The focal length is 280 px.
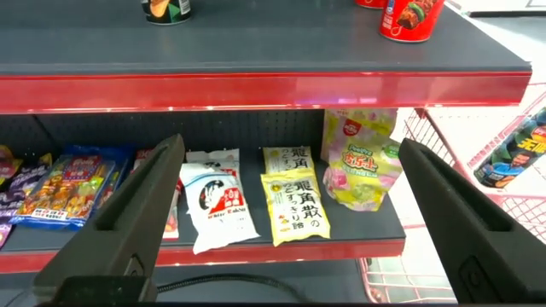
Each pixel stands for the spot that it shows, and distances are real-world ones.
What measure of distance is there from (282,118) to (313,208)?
0.785 ft

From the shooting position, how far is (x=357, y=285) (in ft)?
2.98

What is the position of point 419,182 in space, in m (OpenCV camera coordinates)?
(0.060, 0.010, 0.115)

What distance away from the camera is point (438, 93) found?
0.32 meters

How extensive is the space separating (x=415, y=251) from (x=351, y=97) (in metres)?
0.89

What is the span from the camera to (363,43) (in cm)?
35.4

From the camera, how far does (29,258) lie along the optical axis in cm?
58.1

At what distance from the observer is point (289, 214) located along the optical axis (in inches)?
24.29

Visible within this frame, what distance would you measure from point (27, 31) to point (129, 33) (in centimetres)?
14.1

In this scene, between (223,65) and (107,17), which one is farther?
(107,17)

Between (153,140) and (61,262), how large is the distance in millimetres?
724

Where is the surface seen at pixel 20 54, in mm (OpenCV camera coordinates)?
(-294, -124, 325)

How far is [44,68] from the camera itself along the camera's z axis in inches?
11.66

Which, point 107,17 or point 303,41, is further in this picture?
point 107,17

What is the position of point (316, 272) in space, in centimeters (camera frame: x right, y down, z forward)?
(14.3, 37.5, 93.1)

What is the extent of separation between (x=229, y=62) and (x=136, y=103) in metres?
0.11

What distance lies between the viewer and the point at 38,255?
0.57m

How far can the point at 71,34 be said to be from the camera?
0.37m

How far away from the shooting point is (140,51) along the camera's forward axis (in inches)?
12.89

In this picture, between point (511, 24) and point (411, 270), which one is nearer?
point (411, 270)

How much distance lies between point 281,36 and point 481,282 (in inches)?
13.83

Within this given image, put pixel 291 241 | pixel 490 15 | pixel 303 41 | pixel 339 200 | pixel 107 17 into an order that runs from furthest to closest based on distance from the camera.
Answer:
1. pixel 490 15
2. pixel 339 200
3. pixel 291 241
4. pixel 107 17
5. pixel 303 41

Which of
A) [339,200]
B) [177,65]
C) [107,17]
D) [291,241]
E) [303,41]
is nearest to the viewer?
[177,65]
